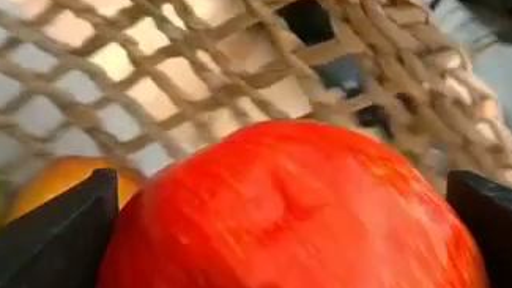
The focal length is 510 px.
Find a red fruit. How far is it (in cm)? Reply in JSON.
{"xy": [293, 257], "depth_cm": 7.6}
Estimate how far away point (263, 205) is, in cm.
8.1
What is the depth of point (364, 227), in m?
0.079
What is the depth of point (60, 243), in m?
0.077
